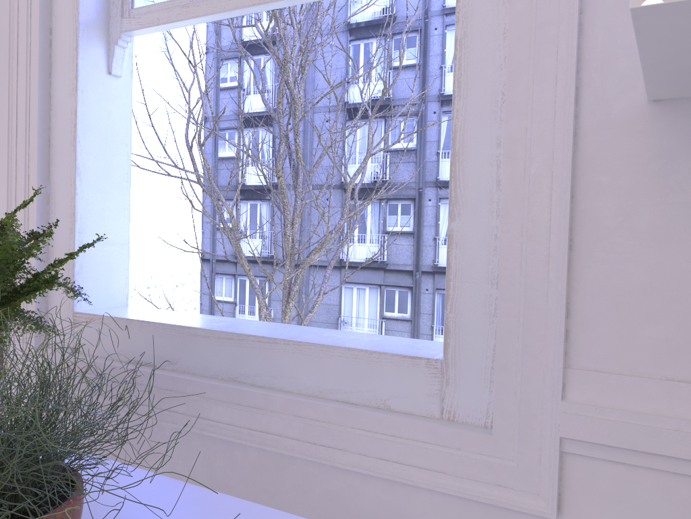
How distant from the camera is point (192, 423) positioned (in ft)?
4.31

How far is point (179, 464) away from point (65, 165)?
2.74 feet

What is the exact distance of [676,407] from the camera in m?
0.86

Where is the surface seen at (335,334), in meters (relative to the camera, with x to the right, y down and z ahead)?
(-0.02, 0.17, 1.32)

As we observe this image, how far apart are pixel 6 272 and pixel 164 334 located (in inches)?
22.9

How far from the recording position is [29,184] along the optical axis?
1.60 m

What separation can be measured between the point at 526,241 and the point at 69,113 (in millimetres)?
1235

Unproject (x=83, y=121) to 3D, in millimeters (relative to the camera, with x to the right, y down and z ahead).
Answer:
(-691, -362, 1577)

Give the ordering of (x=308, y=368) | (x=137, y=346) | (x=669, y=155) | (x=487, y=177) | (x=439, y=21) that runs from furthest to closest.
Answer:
(x=439, y=21)
(x=137, y=346)
(x=308, y=368)
(x=487, y=177)
(x=669, y=155)

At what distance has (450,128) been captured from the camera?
4.51m

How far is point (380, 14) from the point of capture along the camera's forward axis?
4769mm

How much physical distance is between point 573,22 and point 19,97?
1408mm

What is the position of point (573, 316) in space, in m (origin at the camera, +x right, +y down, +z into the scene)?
(0.36, 0.09, 0.94)

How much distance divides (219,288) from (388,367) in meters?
4.66

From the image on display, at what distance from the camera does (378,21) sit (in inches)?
188

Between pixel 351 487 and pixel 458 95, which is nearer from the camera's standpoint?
pixel 458 95

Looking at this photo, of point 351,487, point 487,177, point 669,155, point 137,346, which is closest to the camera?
point 669,155

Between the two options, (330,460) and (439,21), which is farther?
(439,21)

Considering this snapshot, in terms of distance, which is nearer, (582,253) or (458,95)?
(582,253)

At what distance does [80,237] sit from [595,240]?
127 cm

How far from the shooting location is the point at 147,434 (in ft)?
4.59

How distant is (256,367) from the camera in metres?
1.29

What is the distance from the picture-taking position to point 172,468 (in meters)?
1.36
